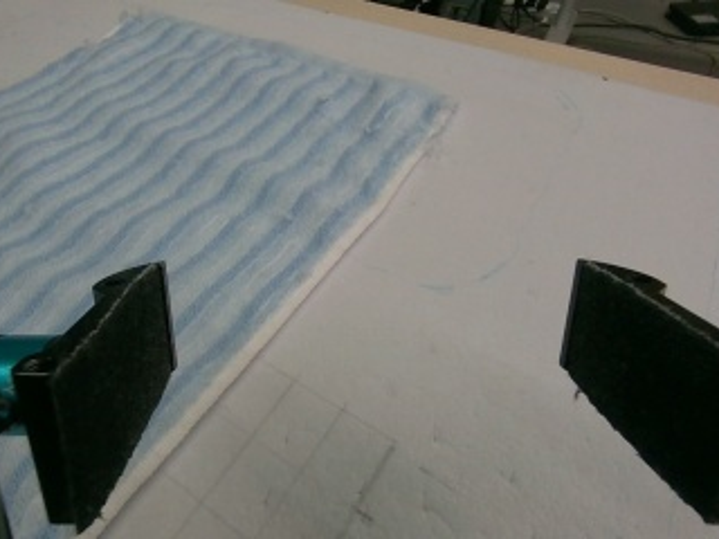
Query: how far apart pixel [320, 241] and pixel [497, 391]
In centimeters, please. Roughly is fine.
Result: approx. 9 cm
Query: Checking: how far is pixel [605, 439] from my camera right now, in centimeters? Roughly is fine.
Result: approx. 16 cm
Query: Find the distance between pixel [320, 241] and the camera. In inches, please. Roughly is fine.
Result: approx. 8 in
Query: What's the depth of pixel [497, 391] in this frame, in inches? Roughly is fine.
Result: approx. 7 in
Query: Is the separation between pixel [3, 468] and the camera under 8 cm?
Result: no
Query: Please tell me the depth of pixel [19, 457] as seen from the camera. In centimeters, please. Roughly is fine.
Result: approx. 14 cm
